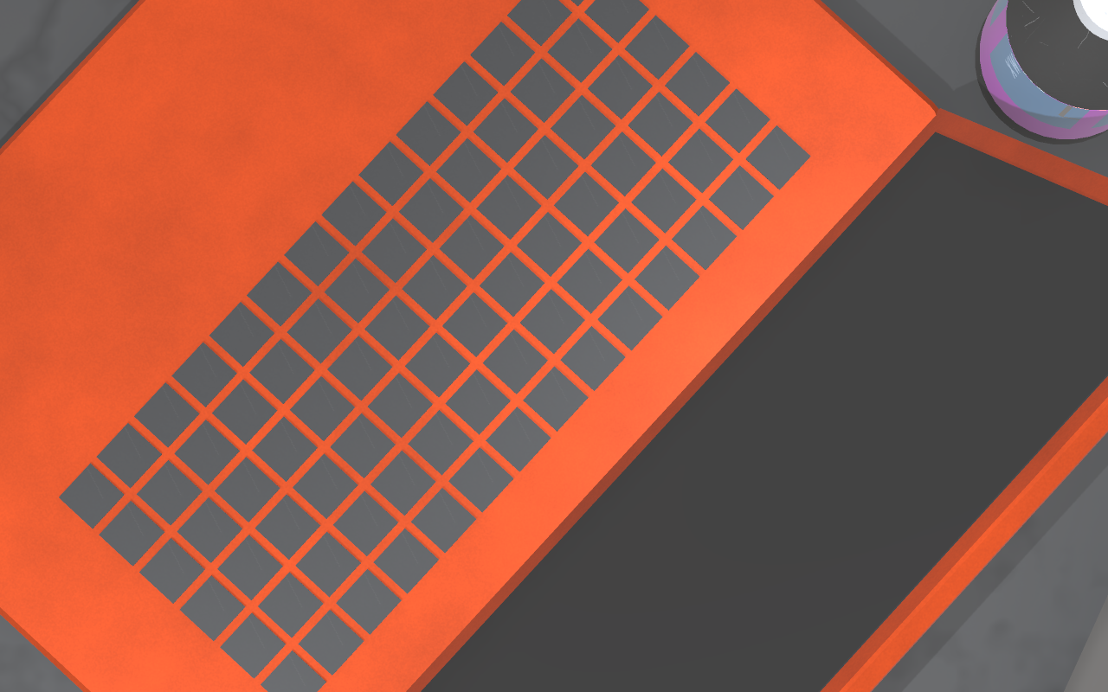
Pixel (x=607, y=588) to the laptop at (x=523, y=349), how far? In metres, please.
0.10 m

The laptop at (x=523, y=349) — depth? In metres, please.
1.24 m

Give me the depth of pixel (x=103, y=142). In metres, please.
1.25 m

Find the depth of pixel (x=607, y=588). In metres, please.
1.18 m

